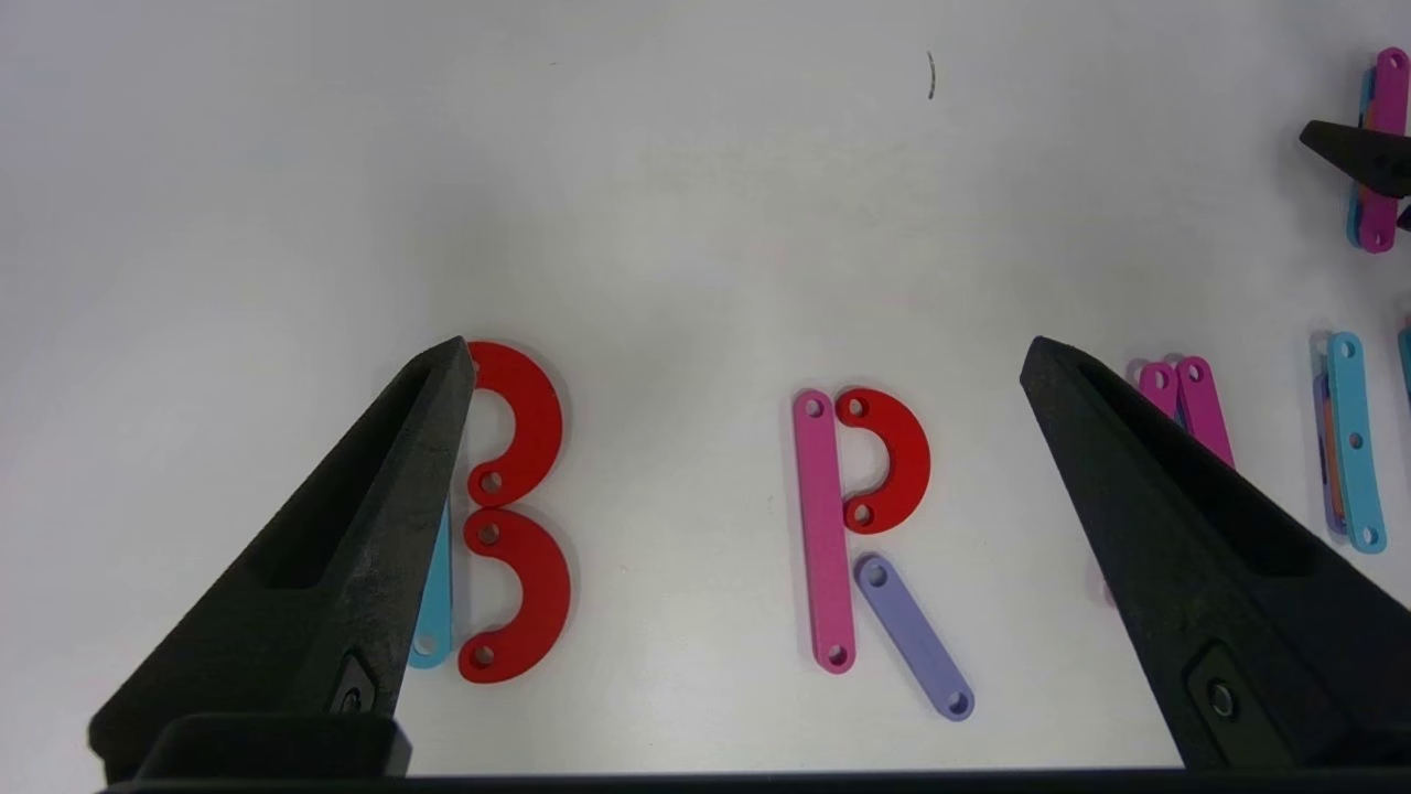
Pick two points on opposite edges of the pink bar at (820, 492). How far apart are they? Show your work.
True size ≈ 13.1 cm
Endpoints: (811, 390), (836, 672)
Size in pixels = √((836 - 811)² + (672 - 390)²) = 283 px
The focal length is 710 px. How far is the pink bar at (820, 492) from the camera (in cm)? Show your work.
Distance from the camera = focal length · true size / size in pixels = 710 · 13.1 / 283 = 32.9 cm
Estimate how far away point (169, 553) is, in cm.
28.8
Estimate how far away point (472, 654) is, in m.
0.30
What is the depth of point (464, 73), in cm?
33.7
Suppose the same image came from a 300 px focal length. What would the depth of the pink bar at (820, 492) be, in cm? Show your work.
Distance from the camera = focal length · true size / size in pixels = 300 · 13.1 / 283 = 13.9 cm
